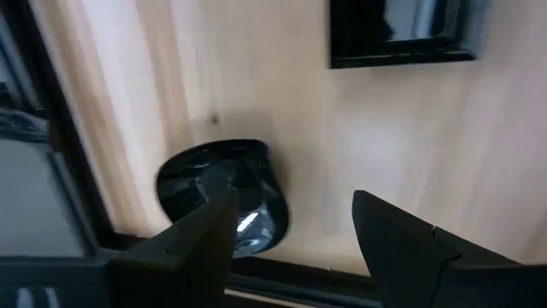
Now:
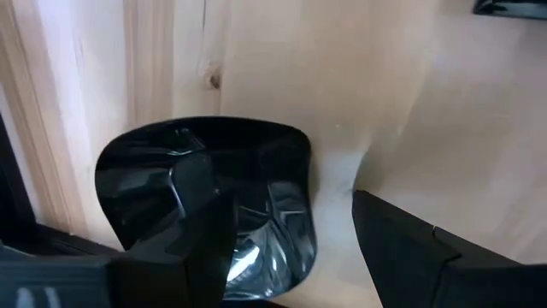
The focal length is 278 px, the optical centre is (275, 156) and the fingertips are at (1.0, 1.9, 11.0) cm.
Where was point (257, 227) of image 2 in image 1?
[255, 208]
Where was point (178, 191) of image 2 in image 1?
[205, 190]
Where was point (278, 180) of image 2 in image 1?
[262, 173]
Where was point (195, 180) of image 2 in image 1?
[214, 181]
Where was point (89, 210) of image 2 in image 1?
[149, 216]
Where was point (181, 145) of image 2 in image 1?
[201, 160]
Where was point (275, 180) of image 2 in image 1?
[260, 172]
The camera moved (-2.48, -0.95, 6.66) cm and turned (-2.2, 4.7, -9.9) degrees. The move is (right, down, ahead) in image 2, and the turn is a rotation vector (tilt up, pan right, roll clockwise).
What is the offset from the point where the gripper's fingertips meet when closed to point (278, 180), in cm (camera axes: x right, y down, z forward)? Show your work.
Same point in image 1: (262, 173)
Lens distortion: small
Without the rotation = (262, 173) rotated by (2.2, -4.7, 9.9) degrees = (237, 158)
Disparity in x = 237 − 278 = -41 px
Pixels from centre = 237 − 275 = -38 px
Depth = (focal length × move right − pixels from centre × move ahead) ÷ disparity = (278 × (-2.48) − (-38) × 6.66) ÷ (-41) = (-689.44 − (-253.08)) ÷ (-41) = -436.36 ÷ (-41) = 10.6 cm
Right of the camera = (x − centre x) × depth ÷ focal length = (278 − 275) × 10.6 ÷ 278 = 0.1 cm
Down from the camera = (y − centre y) × depth ÷ focal length = (180 − 156) × 10.6 ÷ 278 = 0.9 cm
Offset = (right, down, depth) − fingertips = (0.1, 0.9, 10.6) − (1.0, 1.9, 11.0) = (-0.9, -1.0, -0.4) cm
Between the fingers? maybe
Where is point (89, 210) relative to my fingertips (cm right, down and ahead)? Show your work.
Same point in image 1: (149, 216)
Lens distortion: small
Without the rotation = (149, 216) rotated by (2.2, -4.7, 9.9) degrees = (113, 182)
Disparity in y = 182 − 210 = -28 px
Pixels from centre = 182 − 156 = 26 px
Depth = (focal length × move down − pixels from centre × move ahead) ÷ disparity = (278 × (-0.95) − 26 × 6.66) ÷ (-28) = (-264.1 − 173.16) ÷ (-28) = -437.26 ÷ (-28) = 15.6 cm
Right of the camera ≈ -10.6 cm
Down from the camera ≈ 3.0 cm
Offset = (right, down, depth) − fingertips = (-10.6, 3.0, 15.6) − (1.0, 1.9, 11.0) = (-11.6, 1.1, 4.6) cm
Between the fingers? no
